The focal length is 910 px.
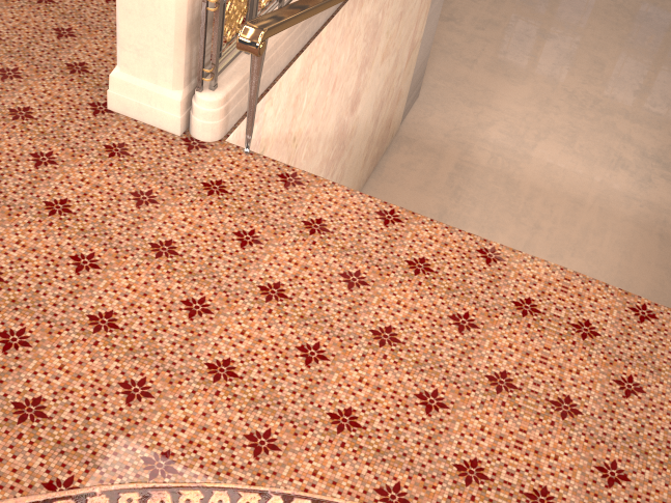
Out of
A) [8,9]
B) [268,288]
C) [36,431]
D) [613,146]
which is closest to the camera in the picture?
[36,431]

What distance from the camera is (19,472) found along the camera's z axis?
3.38 meters

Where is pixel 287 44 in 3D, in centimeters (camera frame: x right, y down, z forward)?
(-29, -125, 563)

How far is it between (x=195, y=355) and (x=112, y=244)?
0.78 meters

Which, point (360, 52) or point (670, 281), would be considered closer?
point (360, 52)

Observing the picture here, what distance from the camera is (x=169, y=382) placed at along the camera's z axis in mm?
3800

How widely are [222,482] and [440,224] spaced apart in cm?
198

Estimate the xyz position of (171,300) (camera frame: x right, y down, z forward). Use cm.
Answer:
(-74, 22, 414)

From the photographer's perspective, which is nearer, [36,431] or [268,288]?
[36,431]

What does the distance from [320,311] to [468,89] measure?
8.00 metres

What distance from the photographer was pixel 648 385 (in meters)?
4.23

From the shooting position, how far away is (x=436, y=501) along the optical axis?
3.57 metres

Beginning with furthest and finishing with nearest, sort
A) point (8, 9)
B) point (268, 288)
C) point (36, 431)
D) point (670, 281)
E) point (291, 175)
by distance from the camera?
point (670, 281), point (8, 9), point (291, 175), point (268, 288), point (36, 431)

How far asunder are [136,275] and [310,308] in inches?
32.0

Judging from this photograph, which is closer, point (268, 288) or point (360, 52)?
point (268, 288)

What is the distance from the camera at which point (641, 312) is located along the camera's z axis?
4596 mm

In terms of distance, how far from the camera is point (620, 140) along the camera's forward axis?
11417 mm

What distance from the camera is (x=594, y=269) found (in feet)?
31.1

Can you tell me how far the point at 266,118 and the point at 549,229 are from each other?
5050 millimetres

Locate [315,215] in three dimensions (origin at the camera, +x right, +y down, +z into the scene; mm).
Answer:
(-100, -185, 4741)

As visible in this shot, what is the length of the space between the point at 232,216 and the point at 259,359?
3.09ft

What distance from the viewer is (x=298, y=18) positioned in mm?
4868

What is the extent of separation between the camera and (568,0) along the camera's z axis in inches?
554
